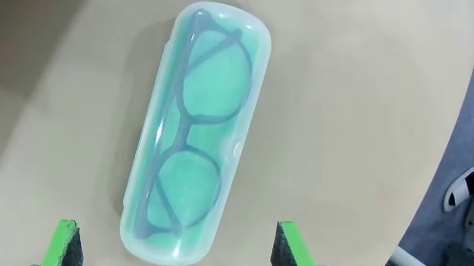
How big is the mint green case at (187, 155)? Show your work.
Actual size ~ 17.3 cm
Edge pixels: (157, 264), (229, 6)
Apparent size = sqrt((229 - 157)**2 + (264 - 6)**2) = 268 px
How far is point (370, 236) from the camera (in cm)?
26.1
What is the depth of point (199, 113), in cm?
19.9
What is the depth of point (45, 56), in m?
0.203
